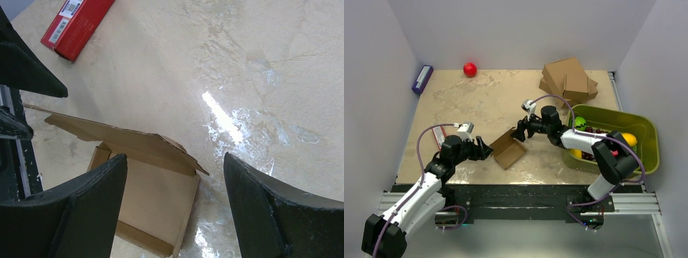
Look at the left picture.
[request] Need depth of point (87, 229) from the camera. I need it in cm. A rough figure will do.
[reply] 8 centimetres
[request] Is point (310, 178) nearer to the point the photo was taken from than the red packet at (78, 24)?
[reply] Yes
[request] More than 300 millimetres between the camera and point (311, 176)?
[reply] No
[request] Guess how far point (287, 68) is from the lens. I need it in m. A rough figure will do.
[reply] 0.24 metres
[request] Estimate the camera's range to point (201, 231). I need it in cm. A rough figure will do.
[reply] 22 centimetres
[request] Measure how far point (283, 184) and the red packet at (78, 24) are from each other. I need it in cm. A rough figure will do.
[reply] 39 centimetres
